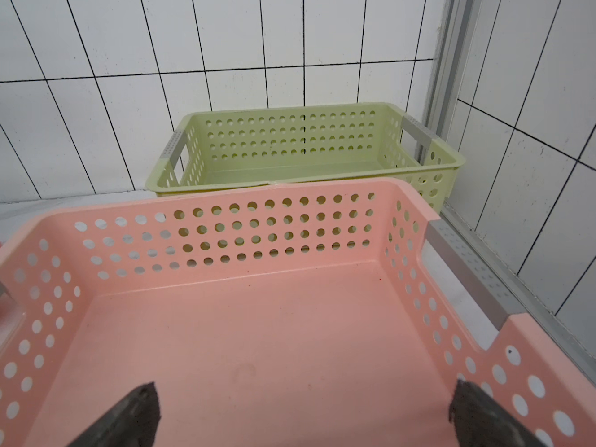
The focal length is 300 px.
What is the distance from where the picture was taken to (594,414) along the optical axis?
0.11 meters

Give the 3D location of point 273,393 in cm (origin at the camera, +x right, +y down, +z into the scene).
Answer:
(-1.7, 10.7, 20.2)

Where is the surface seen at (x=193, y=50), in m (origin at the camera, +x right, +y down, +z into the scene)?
(-0.133, -0.204, 0.387)

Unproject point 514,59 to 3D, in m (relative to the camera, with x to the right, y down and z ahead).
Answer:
(0.231, -0.163, 0.321)

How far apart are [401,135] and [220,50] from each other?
264 mm

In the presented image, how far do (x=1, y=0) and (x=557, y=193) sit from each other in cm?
61.3

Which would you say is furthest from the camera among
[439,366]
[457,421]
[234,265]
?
[234,265]

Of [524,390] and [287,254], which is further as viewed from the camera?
[287,254]

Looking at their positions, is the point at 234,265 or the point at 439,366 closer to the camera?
the point at 439,366

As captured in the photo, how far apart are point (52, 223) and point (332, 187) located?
0.718 ft

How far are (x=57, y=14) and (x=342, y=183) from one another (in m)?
0.38

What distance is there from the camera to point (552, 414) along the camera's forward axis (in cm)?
12.6

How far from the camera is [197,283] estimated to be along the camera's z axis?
0.915 ft

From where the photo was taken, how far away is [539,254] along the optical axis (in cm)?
31.0

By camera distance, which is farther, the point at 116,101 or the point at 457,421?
the point at 116,101

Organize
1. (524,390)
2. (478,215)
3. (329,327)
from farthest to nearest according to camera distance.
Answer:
(478,215)
(329,327)
(524,390)

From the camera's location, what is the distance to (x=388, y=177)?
266 mm

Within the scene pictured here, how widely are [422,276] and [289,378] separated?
119 millimetres

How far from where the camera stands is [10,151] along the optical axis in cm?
41.9

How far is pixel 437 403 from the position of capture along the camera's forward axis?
0.637 ft

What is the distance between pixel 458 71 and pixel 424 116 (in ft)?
0.24

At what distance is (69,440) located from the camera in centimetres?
18.0

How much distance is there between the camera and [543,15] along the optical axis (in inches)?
11.15
